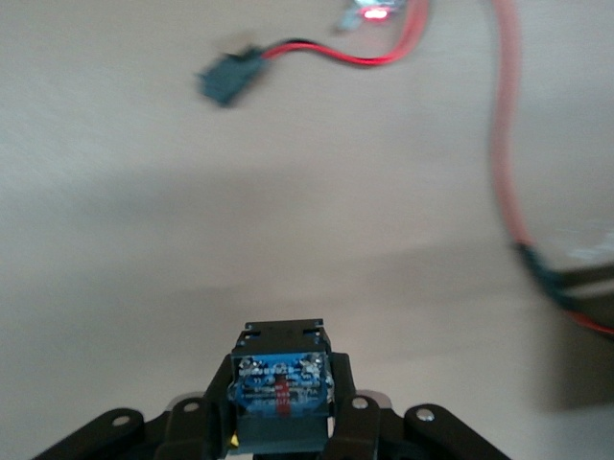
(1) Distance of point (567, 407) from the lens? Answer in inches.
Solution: 10.9
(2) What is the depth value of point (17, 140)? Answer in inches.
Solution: 8.5
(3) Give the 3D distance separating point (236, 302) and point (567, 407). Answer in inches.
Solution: 10.2
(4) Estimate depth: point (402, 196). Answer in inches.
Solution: 9.1
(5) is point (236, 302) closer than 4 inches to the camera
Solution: No.
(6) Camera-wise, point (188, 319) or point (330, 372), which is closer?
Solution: point (330, 372)
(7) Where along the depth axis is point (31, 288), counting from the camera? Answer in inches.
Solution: 9.5
